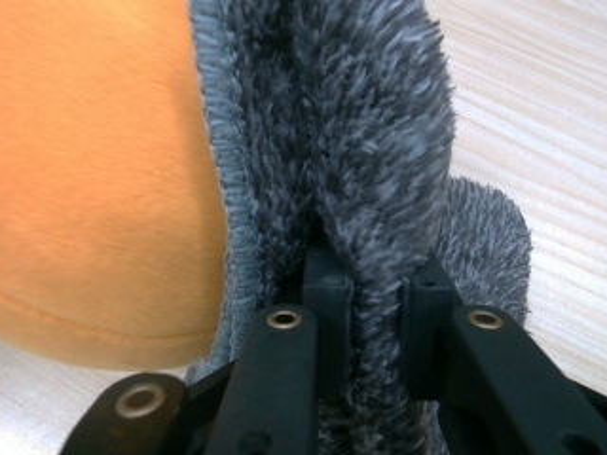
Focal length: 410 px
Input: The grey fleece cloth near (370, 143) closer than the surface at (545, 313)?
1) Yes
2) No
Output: 1)
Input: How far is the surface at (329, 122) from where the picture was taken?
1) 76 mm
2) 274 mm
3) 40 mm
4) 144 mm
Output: 1)
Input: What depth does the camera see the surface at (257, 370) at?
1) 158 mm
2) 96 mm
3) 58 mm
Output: 3)
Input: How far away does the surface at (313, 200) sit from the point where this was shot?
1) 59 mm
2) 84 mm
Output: 2)
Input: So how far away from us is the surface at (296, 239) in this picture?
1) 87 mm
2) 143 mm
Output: 1)
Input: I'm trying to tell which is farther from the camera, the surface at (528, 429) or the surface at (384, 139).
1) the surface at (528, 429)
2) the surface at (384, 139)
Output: 2)
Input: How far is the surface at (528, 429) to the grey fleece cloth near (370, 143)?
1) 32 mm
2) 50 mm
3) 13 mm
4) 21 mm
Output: 2)
